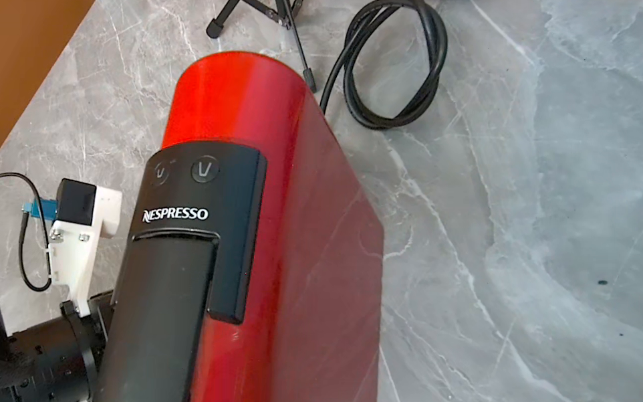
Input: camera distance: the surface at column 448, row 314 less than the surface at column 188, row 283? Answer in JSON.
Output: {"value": false}
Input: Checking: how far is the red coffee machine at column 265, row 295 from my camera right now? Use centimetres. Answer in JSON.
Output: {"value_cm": 17.4}
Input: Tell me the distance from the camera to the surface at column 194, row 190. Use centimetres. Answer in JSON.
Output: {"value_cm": 17.5}
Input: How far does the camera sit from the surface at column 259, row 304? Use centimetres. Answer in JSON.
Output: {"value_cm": 16.9}
